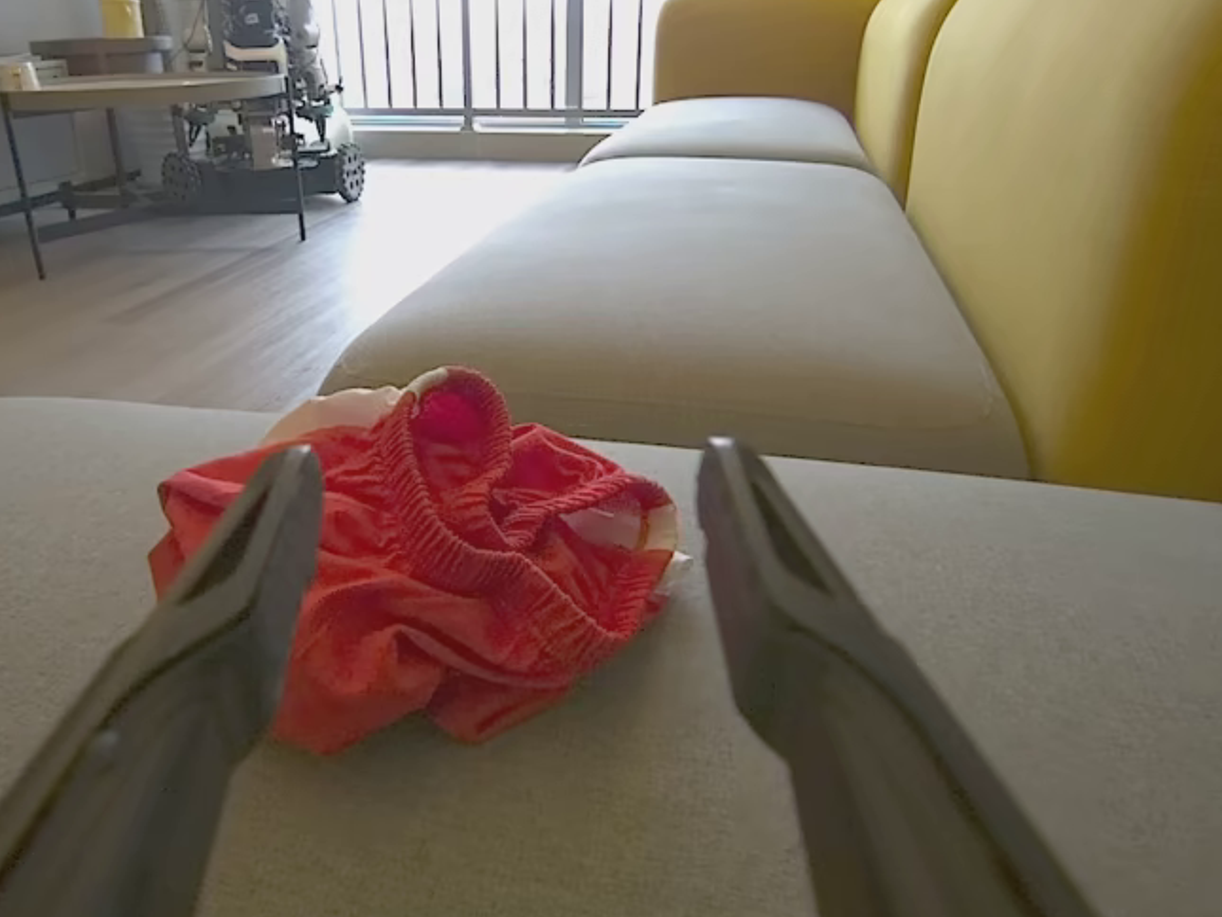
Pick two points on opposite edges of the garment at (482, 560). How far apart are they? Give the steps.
Real span ≈ 12.1 cm
Edges: (470, 739), (495, 389)
Apparent span = √((495 - 470)² + (739 - 389)²) = 351 px
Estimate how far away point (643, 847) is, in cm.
27.1
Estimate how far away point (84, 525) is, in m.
0.46
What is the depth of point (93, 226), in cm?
294.9
